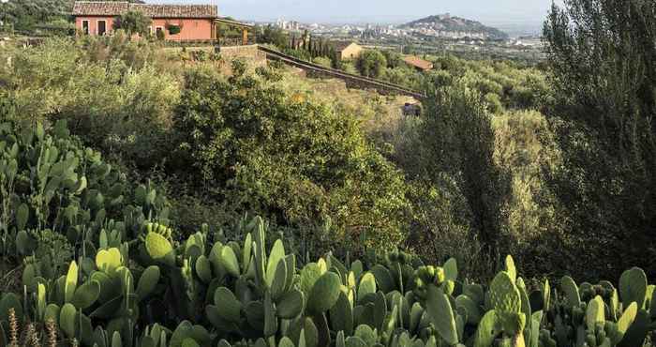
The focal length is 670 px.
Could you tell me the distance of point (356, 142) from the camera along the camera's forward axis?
9617mm

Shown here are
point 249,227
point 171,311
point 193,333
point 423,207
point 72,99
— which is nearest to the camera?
point 193,333

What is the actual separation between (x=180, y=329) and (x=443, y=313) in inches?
38.9

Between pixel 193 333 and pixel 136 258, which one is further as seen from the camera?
pixel 136 258

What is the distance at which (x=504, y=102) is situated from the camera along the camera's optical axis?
98.5 feet

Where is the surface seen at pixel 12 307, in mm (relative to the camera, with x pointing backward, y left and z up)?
(-2861, 1354, -574)

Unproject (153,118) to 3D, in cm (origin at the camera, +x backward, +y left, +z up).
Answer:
(-1191, 313, 98)

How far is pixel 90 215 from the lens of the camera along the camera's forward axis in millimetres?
4793

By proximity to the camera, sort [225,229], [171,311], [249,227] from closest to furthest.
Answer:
[171,311] → [249,227] → [225,229]

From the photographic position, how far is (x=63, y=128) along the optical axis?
7414mm

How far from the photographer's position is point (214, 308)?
2713mm

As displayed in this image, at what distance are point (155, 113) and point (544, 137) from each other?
24.2 ft

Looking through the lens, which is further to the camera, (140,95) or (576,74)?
(140,95)

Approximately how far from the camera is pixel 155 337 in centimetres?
252

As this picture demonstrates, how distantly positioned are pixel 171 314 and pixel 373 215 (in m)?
5.85

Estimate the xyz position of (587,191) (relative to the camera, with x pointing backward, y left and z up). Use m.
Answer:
(-6.44, -2.51, -0.18)

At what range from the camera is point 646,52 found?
21.3 ft

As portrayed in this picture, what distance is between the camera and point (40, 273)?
3252mm

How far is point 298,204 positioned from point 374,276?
535 centimetres

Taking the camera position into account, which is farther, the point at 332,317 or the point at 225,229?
the point at 225,229

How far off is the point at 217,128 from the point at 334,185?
1.86m

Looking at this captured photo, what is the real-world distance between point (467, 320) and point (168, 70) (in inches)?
735

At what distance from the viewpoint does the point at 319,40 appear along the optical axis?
163 ft
